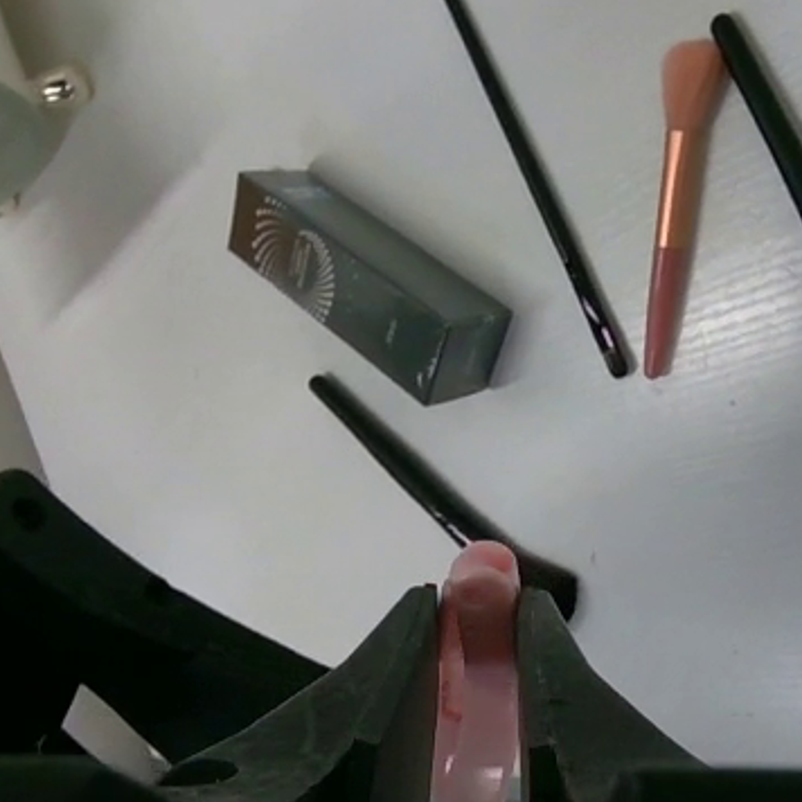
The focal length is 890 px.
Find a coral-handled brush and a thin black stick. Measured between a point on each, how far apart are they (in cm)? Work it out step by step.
Coral-handled brush: at (697, 79), depth ≈ 29.3 cm
Thin black stick: at (580, 275), depth ≈ 34.9 cm
Difference across the image ≈ 6.3 cm
Depth difference = 34.9 − 29.3 = 5.6 cm
Distance = √(difference across the image² + depth difference²) = √(6.3² + 5.6²) = 8.4 cm
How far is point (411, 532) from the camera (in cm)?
46.3
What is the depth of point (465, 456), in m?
0.423
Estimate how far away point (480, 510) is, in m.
0.426
